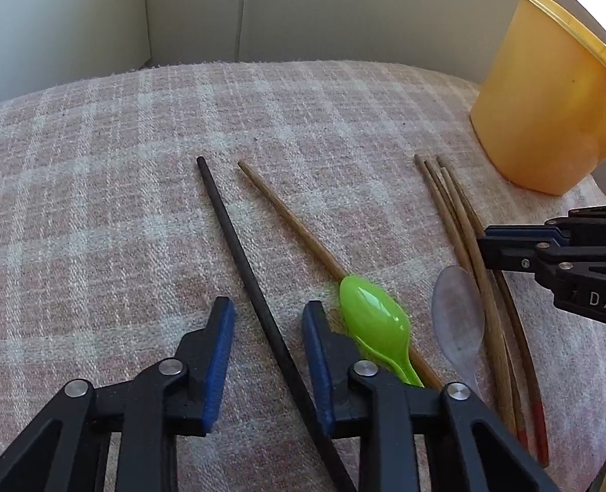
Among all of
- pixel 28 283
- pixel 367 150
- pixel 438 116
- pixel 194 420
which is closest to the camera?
pixel 194 420

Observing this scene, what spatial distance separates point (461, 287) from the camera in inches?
6.06

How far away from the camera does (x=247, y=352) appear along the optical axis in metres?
0.12

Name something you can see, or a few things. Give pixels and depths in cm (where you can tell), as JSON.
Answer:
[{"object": "black chopstick", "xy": [245, 266], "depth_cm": 13.1}, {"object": "clear spoon", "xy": [458, 311]}, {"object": "green spoon", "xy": [377, 321], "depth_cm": 12.2}, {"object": "brown chopstick", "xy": [292, 223], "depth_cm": 14.6}, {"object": "pink plaid cloth", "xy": [62, 215], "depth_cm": 12.0}]

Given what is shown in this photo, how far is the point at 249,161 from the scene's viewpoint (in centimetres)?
16.0

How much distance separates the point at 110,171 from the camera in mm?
137

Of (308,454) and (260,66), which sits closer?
(308,454)

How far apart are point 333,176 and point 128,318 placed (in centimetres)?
12.4

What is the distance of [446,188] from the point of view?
0.18 meters

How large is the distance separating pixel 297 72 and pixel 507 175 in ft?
0.61

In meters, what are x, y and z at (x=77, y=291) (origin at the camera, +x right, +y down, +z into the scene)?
(-0.094, 0.021, 0.107)

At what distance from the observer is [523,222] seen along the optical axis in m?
0.19

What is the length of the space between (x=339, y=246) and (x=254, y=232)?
41mm

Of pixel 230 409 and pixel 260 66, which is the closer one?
pixel 230 409

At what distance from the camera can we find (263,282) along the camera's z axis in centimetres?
13.1

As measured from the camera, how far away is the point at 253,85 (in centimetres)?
19.0

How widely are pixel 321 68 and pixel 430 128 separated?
3.83 inches

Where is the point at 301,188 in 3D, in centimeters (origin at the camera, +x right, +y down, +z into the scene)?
(0.0, -2.9, 15.8)
